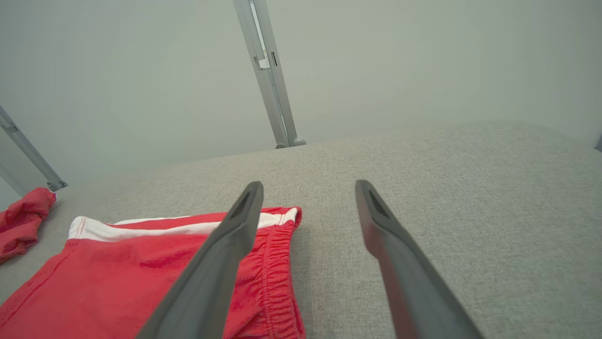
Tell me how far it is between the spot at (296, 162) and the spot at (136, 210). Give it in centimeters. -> 25.1
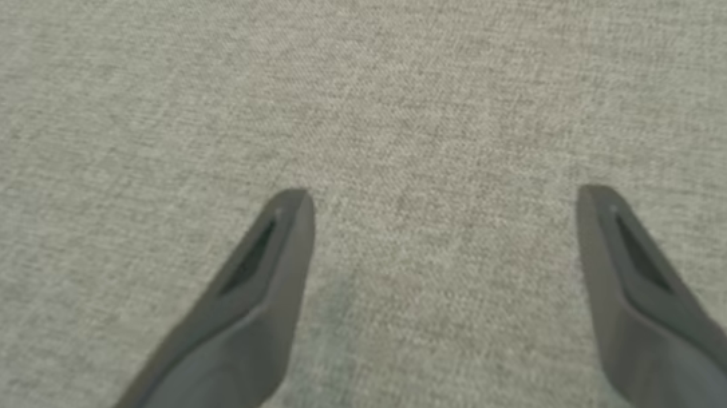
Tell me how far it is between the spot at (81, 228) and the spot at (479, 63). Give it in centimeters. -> 9.3
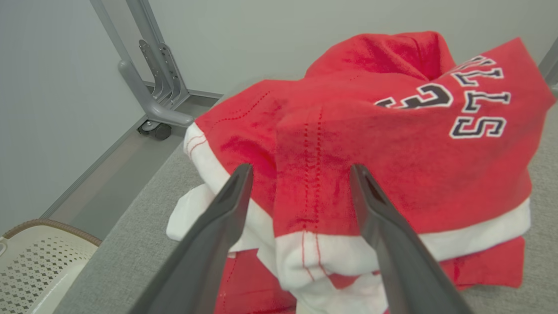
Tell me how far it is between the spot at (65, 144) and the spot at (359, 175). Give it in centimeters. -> 70.9
